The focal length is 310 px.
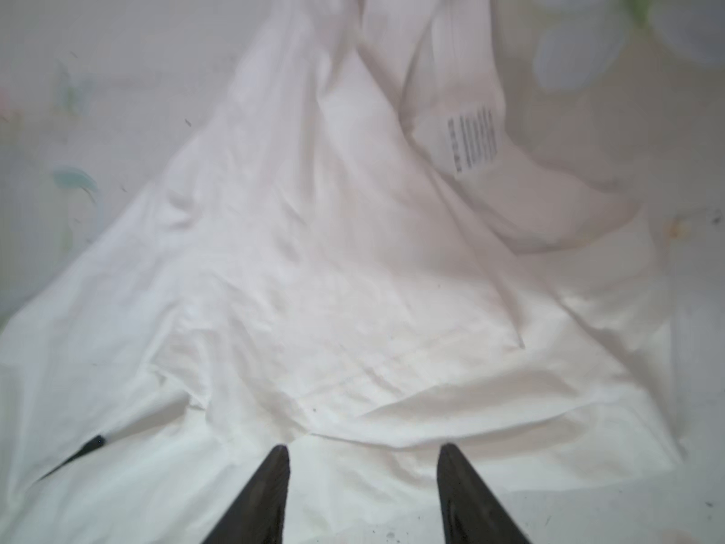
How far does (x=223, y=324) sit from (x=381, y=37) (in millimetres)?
191

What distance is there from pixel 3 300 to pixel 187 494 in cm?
23.5

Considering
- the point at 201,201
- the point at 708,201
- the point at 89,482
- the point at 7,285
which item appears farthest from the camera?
the point at 7,285

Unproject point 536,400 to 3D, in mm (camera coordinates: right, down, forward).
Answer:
(89, 62, 153)

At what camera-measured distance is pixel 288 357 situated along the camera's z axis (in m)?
0.192

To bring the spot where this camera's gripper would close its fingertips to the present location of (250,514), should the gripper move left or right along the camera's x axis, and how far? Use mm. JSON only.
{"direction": "left", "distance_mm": 24}

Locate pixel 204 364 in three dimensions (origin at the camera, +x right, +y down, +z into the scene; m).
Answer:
(-0.109, 0.060, 0.209)

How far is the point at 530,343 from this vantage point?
6.09 inches

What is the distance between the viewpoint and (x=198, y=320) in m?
0.211

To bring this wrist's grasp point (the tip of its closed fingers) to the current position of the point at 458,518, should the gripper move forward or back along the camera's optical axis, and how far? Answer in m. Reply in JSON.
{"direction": "back", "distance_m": 0.020}

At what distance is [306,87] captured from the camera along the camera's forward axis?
192 mm

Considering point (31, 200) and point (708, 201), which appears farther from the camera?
point (31, 200)

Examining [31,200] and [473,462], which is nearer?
[473,462]

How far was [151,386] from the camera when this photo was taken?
0.727 feet

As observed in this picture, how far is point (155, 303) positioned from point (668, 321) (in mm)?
304

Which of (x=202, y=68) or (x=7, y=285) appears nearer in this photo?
(x=202, y=68)

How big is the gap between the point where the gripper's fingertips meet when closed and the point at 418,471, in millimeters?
98

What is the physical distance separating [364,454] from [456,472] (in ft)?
0.383

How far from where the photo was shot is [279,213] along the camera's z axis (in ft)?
0.641

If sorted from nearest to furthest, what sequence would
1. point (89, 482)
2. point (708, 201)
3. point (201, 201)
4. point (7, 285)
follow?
point (708, 201) → point (201, 201) → point (89, 482) → point (7, 285)

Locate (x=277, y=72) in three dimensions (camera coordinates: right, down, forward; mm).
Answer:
(-53, -116, 198)

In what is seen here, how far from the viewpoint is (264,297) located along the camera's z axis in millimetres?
197

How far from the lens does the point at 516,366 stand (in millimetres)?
156

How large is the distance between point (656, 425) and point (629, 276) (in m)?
0.067

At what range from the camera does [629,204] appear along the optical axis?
5.71 inches

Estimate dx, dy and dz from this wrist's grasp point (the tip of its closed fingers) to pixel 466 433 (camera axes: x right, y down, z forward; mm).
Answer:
(57, 28, 70)

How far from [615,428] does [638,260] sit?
0.250 ft
